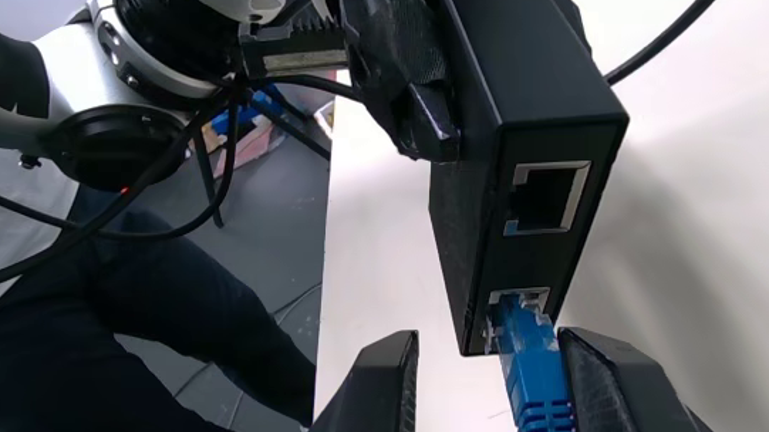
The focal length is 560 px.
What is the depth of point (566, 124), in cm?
8.0
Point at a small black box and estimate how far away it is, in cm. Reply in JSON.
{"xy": [513, 208], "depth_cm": 9.0}
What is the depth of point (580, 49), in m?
0.091
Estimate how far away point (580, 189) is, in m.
0.089
